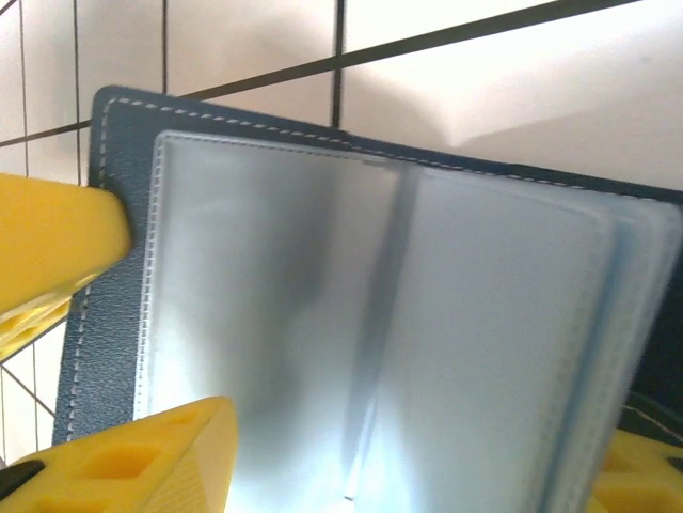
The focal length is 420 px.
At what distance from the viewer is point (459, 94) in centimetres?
10.1

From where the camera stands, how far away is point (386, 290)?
0.110 metres

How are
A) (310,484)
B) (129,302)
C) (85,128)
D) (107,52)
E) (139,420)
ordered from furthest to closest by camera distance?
1. (85,128)
2. (107,52)
3. (310,484)
4. (129,302)
5. (139,420)

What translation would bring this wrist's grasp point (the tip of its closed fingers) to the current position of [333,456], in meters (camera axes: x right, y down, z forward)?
(-0.004, 0.021, 0.027)

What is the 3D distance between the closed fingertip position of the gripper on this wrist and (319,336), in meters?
0.025

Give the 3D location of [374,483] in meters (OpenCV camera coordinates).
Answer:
(0.009, 0.058, 0.110)

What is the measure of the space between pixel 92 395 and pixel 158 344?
20 millimetres

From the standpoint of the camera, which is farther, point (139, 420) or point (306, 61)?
point (306, 61)

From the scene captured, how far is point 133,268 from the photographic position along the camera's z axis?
0.325 feet

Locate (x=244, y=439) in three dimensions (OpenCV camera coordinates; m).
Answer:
(-0.026, 0.048, 0.112)

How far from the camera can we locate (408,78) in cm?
11.0

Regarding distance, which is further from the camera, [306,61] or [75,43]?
[75,43]

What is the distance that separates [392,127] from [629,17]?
54mm

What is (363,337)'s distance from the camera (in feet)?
0.374

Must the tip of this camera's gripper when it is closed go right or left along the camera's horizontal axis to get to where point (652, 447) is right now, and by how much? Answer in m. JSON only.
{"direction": "right", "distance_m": 0.046}

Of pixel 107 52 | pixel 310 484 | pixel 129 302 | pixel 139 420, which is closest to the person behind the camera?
pixel 139 420

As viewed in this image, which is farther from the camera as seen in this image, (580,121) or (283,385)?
(283,385)

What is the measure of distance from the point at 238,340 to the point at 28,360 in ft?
1.088

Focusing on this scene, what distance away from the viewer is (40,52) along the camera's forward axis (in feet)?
0.919

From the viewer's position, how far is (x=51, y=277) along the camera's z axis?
82 millimetres

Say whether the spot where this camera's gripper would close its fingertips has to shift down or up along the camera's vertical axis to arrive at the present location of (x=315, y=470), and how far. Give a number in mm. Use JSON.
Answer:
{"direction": "down", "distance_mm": 25}

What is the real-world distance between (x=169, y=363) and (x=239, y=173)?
5.0cm

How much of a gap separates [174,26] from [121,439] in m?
0.171

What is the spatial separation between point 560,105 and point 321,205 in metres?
0.057

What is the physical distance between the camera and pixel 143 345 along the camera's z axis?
10.2 centimetres

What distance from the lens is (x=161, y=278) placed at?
0.101m

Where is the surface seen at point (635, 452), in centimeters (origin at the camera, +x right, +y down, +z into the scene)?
(4.5, 2.9, 6.4)
